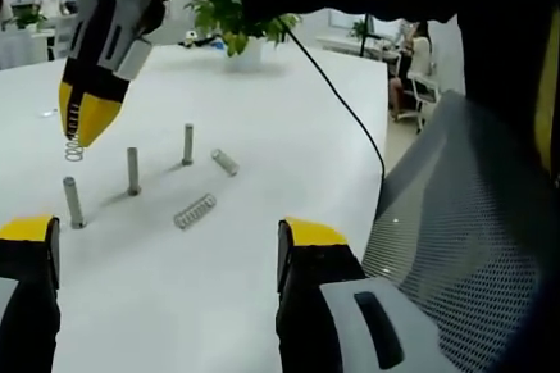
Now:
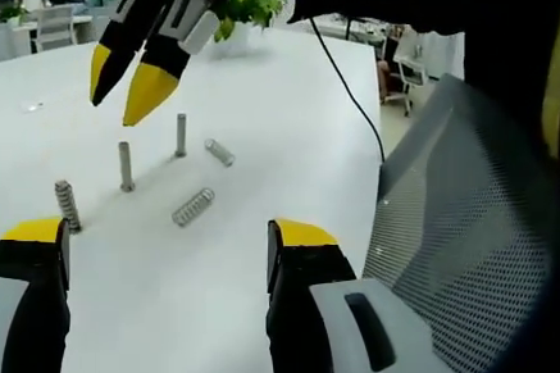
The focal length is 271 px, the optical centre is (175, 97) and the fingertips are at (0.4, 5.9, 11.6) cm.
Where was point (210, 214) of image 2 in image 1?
[211, 219]
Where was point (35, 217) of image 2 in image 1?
[30, 214]
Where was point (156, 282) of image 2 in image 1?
[155, 279]
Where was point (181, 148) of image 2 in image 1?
[187, 156]
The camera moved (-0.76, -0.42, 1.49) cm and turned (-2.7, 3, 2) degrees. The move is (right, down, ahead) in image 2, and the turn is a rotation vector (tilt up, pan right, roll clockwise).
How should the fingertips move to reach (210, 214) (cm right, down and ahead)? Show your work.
In image 1: (211, 219)
Lens distortion: too large to triangulate
Depth by eye ≈ 25.3 cm
Right of the camera ≈ 3.5 cm
Down from the camera ≈ 11.8 cm
From the fingertips = (right, down, depth) - fingertips = (3.5, 11.8, 25.3) - (0.4, 5.9, 11.6) = (3.1, 5.9, 13.7) cm
Between the fingers? no
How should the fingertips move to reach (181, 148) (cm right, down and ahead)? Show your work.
In image 1: (187, 156)
Lens distortion: small
Corrected for the turn = (187, 156) rotated by (2.7, -3, -2) degrees = (175, 142)
Disparity in x = 175 - 181 = -6 px, too small to triangulate
Depth by eye ≈ 35.2 cm
Right of the camera = (x - centre x) * depth / focal length = (181 - 175) * 35.2 / 271 = 0.8 cm
Down from the camera = (y - centre y) * depth / focal length = (148 - 97) * 35.2 / 271 = 6.6 cm
From the fingertips = (right, down, depth) - fingertips = (0.8, 6.6, 35.2) - (0.4, 5.9, 11.6) = (0.4, 0.7, 23.6) cm
Between the fingers? no
